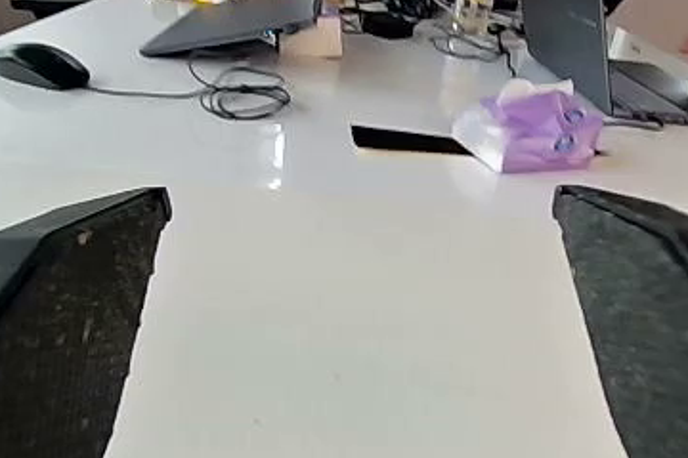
I'd like the real length of the purple tissue pack, please. In cm, please. Digits only.
Answer:
15.2
For this image, determine the depth of the mouse. In cm, please. Digits only.
Answer:
62.6
How much jaw opening does the purple tissue pack require? In cm, please. Digits only.
Answer:
9.4
